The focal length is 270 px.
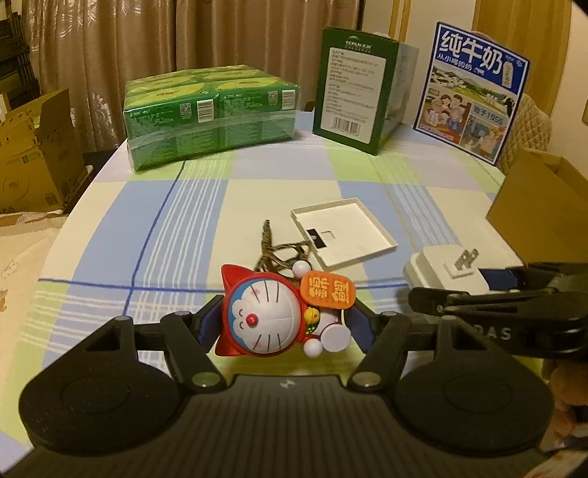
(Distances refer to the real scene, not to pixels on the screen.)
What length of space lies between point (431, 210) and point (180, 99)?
0.37m

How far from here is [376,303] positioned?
0.23 metres

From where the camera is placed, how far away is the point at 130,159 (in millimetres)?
335

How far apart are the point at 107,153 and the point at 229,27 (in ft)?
3.11

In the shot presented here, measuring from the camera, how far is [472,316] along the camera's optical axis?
11.3cm

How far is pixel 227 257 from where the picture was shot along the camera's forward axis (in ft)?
0.84

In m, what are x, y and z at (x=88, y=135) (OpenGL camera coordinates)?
(-1.166, 0.577, -1.218)

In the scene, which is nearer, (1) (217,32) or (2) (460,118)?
(2) (460,118)

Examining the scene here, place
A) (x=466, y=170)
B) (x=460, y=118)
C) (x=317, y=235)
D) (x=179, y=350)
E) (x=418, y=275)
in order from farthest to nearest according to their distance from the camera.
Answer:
(x=460, y=118)
(x=466, y=170)
(x=317, y=235)
(x=418, y=275)
(x=179, y=350)

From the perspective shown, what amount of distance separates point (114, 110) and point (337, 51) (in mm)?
1374

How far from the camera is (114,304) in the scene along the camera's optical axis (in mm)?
203

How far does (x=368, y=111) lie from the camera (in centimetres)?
39.9

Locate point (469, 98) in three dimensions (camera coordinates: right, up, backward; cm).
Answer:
(40.3, 29.9, -45.3)

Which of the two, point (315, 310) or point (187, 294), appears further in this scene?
point (187, 294)

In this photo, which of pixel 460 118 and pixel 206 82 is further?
pixel 460 118

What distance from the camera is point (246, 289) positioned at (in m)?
0.13

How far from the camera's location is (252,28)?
3.380 feet

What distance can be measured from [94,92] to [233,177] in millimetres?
1383

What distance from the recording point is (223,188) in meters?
0.34

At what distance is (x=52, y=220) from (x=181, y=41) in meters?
0.93

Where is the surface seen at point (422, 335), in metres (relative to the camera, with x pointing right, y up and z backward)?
(0.049, -0.037, -0.086)

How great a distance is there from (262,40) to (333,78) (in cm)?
95.3

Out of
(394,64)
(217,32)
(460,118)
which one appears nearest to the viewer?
(394,64)
